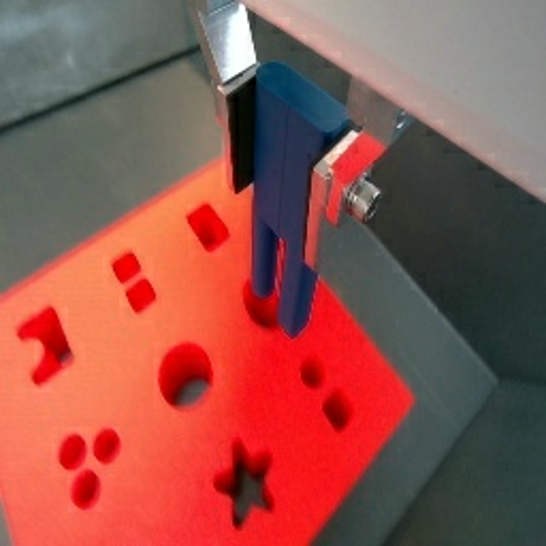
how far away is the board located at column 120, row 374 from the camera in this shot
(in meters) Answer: 0.226 m
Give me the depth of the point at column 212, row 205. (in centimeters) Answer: 29.7 cm
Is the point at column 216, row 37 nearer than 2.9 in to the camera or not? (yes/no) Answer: No
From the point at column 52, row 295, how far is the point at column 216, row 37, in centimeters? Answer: 20.7 cm
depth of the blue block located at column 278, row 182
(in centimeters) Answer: 14.3 cm
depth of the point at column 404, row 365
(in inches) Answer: 11.6 in
